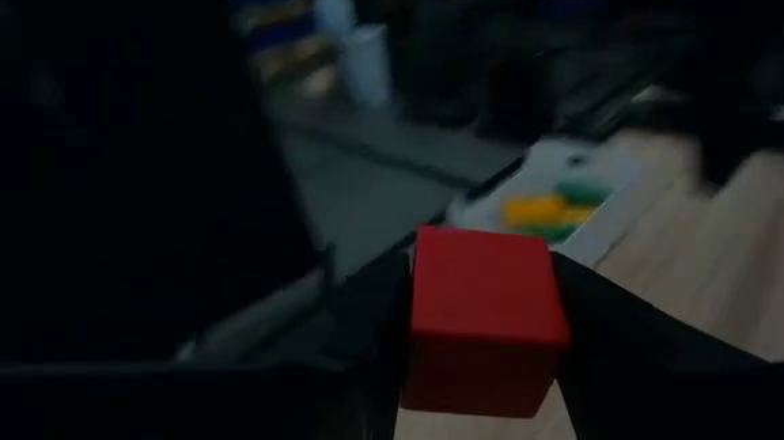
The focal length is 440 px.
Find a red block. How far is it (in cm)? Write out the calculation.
Position in the image: (484, 318)
Edge pixels: (411, 317), (568, 330)
Size in the image = sqrt((568 - 411)**2 + (330 - 317)**2) = 158 px
Actual size ~ 3.0 cm
Distance = focal length * actual size / size in the image = 440 * 3.0 / 158 = 8.4 cm
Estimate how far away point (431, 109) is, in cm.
325.5
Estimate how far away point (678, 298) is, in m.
0.422
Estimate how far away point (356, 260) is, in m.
2.005
